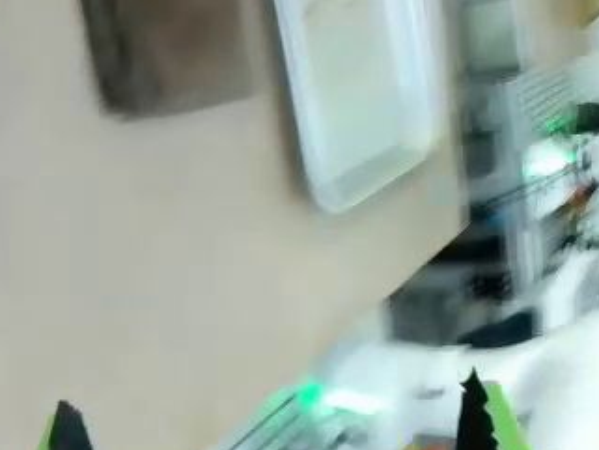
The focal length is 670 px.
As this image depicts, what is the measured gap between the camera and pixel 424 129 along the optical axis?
839 millimetres

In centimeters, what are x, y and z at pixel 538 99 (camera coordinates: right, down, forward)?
(78.2, -40.8, 208.8)

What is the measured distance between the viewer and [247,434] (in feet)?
2.603

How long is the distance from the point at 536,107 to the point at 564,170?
276 mm

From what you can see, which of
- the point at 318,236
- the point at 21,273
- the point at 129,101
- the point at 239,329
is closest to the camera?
the point at 21,273

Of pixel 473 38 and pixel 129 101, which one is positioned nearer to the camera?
pixel 129 101

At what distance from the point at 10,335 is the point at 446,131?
71.3cm

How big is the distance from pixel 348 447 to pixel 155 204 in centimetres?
56.7

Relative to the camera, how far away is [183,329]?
49.8 cm

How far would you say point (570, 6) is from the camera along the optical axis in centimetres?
224.4

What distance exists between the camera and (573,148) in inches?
75.28

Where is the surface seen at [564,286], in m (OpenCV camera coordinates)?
(0.903, 0.205, 2.172)

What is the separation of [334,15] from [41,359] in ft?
1.507

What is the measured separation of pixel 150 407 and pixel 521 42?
158.6 cm

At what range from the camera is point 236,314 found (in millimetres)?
552

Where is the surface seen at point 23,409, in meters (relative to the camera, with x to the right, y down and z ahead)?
(-0.168, 0.113, 0.377)

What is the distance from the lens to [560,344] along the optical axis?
86.9cm

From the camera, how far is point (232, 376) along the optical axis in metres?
0.547

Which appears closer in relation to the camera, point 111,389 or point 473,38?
point 111,389

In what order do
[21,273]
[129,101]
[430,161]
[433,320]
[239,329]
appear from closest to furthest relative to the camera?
[21,273] → [129,101] → [239,329] → [430,161] → [433,320]

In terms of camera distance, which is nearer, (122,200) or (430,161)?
(122,200)

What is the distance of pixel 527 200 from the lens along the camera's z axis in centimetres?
190.6

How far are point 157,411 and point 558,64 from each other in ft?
6.477
